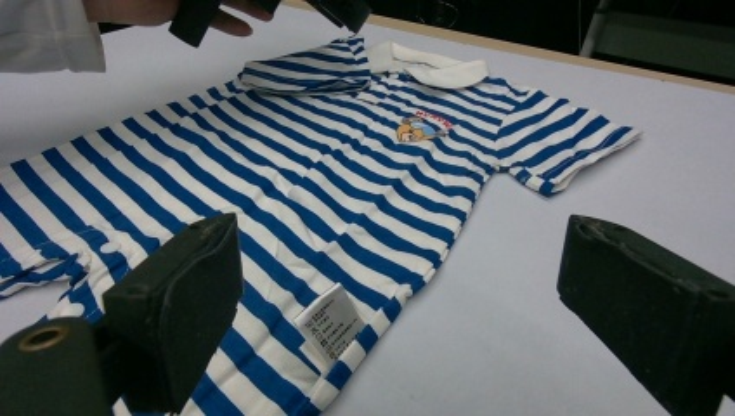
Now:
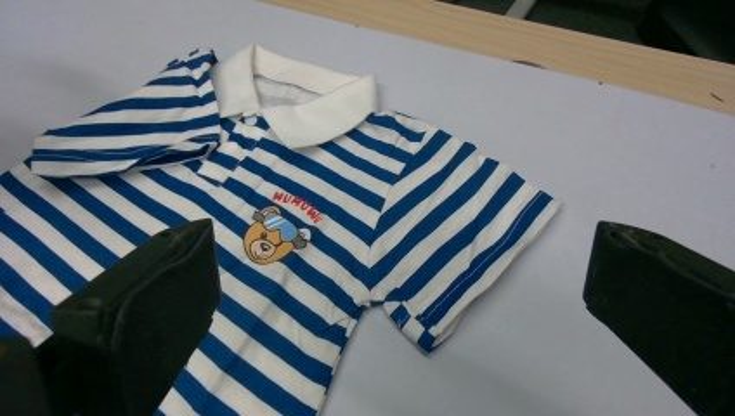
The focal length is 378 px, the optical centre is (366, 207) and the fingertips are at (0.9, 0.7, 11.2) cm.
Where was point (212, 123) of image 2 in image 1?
[365, 74]
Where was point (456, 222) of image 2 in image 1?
[559, 136]
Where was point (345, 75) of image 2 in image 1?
[462, 61]
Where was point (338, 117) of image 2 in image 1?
[462, 77]
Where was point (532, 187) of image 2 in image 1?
[616, 124]
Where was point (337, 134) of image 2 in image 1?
[462, 85]
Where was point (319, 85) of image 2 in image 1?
[443, 64]
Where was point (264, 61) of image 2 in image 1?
[398, 50]
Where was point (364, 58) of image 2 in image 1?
[473, 57]
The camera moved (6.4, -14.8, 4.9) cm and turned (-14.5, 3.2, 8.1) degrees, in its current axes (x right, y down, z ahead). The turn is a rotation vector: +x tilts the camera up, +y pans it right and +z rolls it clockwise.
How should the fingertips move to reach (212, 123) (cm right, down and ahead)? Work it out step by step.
Match in image 1: (365, 74)
Lens distortion: small
Corrected for the turn = (365, 74) rotated by (14.5, -3.2, -8.1) degrees = (313, -44)
Shift in y = -44 − 123 = -167 px
Pixels from centre = -44 − 207 = -251 px
Depth = (focal length × move down − pixels from centre × move ahead) ÷ shift = (378 × (-14.8) − (-251) × 4.9) ÷ (-167) = (-5594.4 − (-1229.9)) ÷ (-167) = -4364.5 ÷ (-167) = 26.1 cm
Right of the camera = (x − centre x) × depth ÷ focal length = (212 − 366) × 26.1 ÷ 378 = -10.6 cm
Down from the camera = (y − centre y) × depth ÷ focal length = (123 − 207) × 26.1 ÷ 378 = -5.8 cm
Offset = (right, down, depth) − fingertips = (-10.6, -5.8, 26.1) − (0.9, 0.7, 11.2) = (-11.5, -6.5, 14.9) cm
Would closing now pinch that exact spot? no
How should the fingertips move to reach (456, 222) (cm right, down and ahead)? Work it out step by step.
Match in image 1: (559, 136)
Lens distortion: small
Corrected for the turn = (559, 136) rotated by (14.5, -3.2, -8.1) degrees = (530, 5)
Shift in y = 5 − 222 = -217 px
Pixels from centre = 5 − 207 = -202 px
Depth = (focal length × move down − pixels from centre × move ahead) ÷ shift = (378 × (-14.8) − (-202) × 4.9) ÷ (-217) = (-5594.4 − (-989.8)) ÷ (-217) = -4604.6 ÷ (-217) = 21.2 cm
Right of the camera = (x − centre x) × depth ÷ focal length = (456 − 366) × 21.2 ÷ 378 = 5.0 cm
Down from the camera = (y − centre y) × depth ÷ focal length = (222 − 207) × 21.2 ÷ 378 = 0.8 cm
Offset = (right, down, depth) − fingertips = (5.0, 0.8, 21.2) − (0.9, 0.7, 11.2) = (4.1, 0.1, 10.0) cm
Would closing now pinch that exact spot? no
